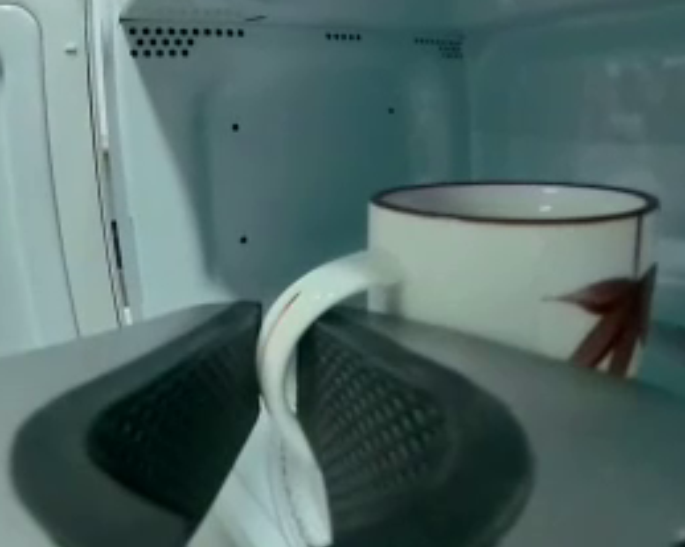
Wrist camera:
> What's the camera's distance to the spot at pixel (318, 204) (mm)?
240
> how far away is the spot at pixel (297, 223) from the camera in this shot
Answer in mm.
231
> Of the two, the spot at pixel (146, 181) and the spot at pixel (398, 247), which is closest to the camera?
spot at pixel (398, 247)
